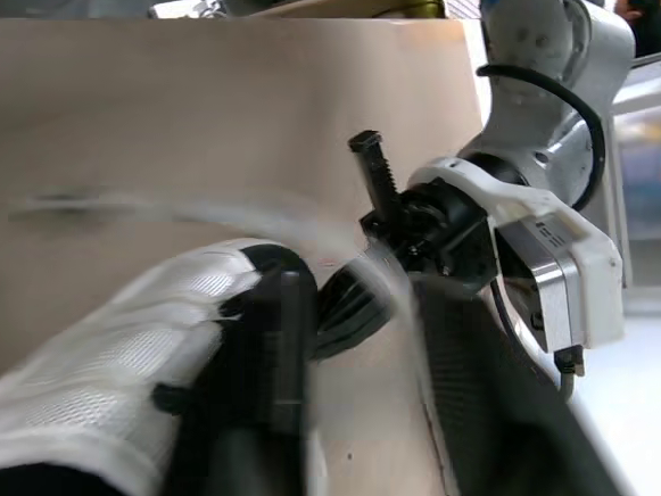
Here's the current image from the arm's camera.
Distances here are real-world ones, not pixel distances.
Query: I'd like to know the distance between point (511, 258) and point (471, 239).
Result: 2.1 centimetres
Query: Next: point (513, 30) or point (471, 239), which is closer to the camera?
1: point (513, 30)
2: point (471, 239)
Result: 2
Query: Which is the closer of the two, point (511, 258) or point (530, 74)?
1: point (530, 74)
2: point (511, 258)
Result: 2
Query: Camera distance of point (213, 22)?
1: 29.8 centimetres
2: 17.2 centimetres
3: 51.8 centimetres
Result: 2
